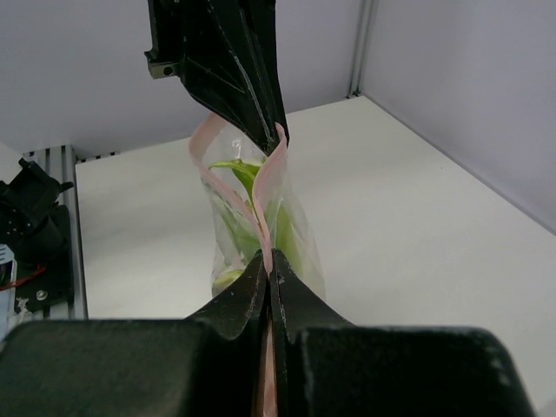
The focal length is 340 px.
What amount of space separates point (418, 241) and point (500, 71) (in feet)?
1.104

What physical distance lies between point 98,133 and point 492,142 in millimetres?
805

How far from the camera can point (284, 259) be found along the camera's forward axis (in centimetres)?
13.1

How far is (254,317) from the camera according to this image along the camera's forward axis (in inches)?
3.15

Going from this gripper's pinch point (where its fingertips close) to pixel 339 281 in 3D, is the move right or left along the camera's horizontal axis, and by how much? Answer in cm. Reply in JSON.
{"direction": "right", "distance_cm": 9.2}

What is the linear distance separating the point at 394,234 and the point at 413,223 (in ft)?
0.151

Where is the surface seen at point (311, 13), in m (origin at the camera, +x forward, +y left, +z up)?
(0.770, -0.076, 0.451)

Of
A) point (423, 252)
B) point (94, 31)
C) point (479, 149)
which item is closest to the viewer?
point (423, 252)

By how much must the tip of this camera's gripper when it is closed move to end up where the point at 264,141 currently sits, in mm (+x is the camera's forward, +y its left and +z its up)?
(51, 4, 61)

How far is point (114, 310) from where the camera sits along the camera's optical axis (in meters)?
0.454

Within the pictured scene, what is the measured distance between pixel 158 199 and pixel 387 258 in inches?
15.91

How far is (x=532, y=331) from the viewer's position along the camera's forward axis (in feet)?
1.430

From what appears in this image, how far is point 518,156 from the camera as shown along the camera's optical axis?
0.600m

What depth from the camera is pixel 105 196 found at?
0.613 metres

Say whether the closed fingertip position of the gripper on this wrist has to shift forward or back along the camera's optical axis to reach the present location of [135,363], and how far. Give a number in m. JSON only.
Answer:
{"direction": "back", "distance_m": 0.118}

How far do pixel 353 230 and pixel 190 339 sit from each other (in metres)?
0.543

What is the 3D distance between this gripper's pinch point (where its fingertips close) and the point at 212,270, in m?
0.369

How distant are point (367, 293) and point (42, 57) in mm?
692

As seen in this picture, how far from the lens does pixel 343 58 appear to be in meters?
0.883

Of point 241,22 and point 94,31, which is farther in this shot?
point 94,31

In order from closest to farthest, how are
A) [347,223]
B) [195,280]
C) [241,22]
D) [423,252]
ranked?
[241,22] < [195,280] < [423,252] < [347,223]

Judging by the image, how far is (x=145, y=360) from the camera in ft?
0.104

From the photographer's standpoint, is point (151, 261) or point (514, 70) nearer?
point (151, 261)

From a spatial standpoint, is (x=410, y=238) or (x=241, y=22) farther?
(x=410, y=238)

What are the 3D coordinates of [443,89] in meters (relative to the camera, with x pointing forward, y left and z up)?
(0.700, -0.343, 0.254)

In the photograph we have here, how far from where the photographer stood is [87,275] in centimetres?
49.3

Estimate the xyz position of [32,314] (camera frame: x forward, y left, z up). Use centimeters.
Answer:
(44.2, 32.3, -13.5)
